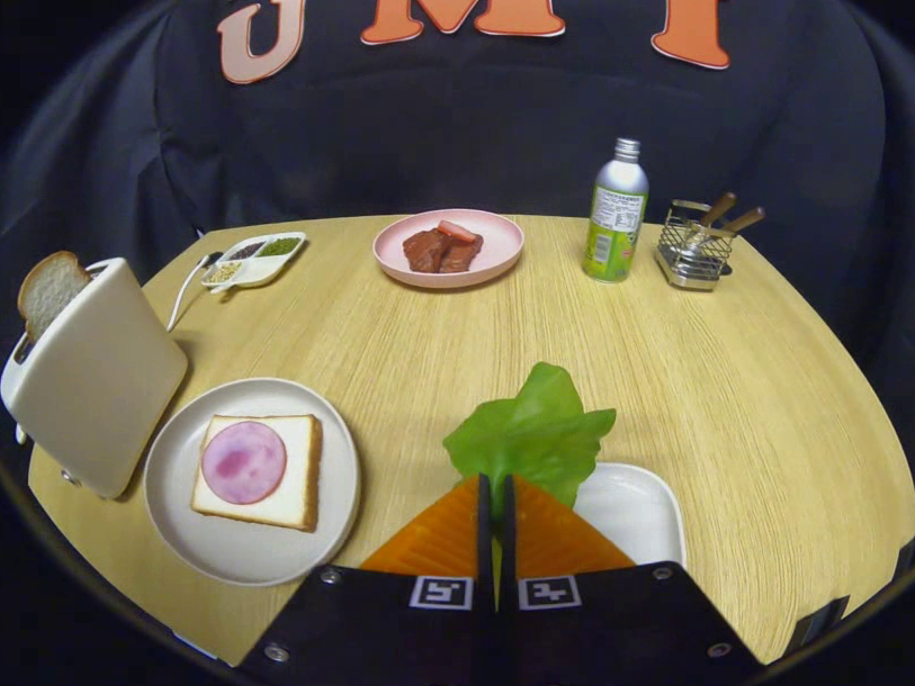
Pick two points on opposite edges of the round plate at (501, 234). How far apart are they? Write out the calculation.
Real size ≈ 21.2 cm
Edges: (373, 249), (521, 249)
Size in the image = 521 − 373 = 148 px
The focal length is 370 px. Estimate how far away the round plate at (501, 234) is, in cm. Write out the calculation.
Depth = focal length × real size / size in the image = 370 × 21.2 / 148 = 53.0 cm
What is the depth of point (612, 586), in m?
0.061
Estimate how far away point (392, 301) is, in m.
0.426
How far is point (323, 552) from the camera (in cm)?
16.5
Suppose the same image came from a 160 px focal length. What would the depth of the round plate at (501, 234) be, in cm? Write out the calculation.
Depth = focal length × real size / size in the image = 160 × 21.2 / 148 = 22.9 cm
